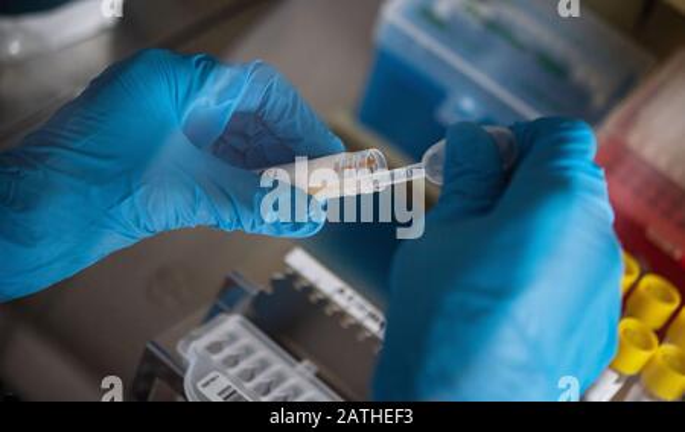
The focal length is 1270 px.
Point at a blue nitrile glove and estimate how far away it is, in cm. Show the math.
Location: (506, 274)
Opposite edges: (451, 399), (576, 122)
Size in the image = √((576 - 451)² + (399 - 122)²) = 304 px
Physical size ≈ 11.5 cm
Depth = focal length × physical size / size in the image = 1270 × 11.5 / 304 = 48.0 cm
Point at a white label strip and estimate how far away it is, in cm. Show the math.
Location: (337, 291)
Opposite edges: (289, 251), (384, 330)
Size in the image = √((384 - 289)² + (330 - 251)²) = 124 px
Physical size ≈ 5.8 cm
Depth = focal length × physical size / size in the image = 1270 × 5.8 / 124 = 59.4 cm
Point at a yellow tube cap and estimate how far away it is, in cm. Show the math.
Location: (634, 347)
Opposite edges: (626, 374), (640, 323)
Size in the image = √((640 - 626)² + (374 - 323)²) = 53 px
Physical size ≈ 2.4 cm
Depth = focal length × physical size / size in the image = 1270 × 2.4 / 53 = 57.5 cm
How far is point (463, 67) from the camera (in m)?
0.740
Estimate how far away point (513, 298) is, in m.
0.467
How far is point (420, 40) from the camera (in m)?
0.742
